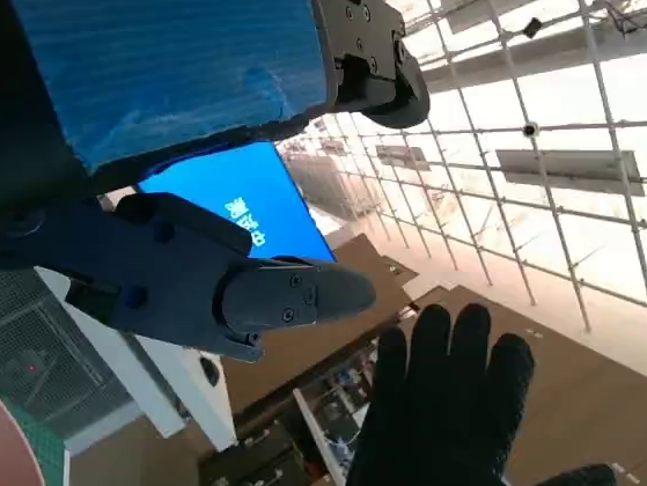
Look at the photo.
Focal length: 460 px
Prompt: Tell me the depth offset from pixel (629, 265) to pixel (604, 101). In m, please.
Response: -0.5 m

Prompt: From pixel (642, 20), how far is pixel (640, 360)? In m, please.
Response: 2.0 m

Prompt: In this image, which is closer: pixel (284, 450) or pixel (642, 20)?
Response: pixel (642, 20)

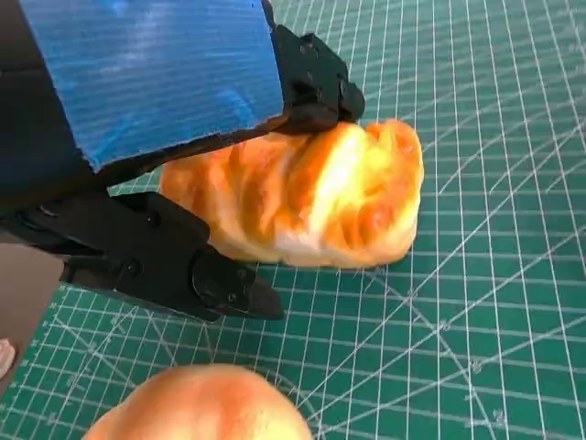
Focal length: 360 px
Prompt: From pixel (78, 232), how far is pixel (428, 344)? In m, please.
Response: 0.1 m

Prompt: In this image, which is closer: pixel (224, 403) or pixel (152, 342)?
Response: pixel (224, 403)

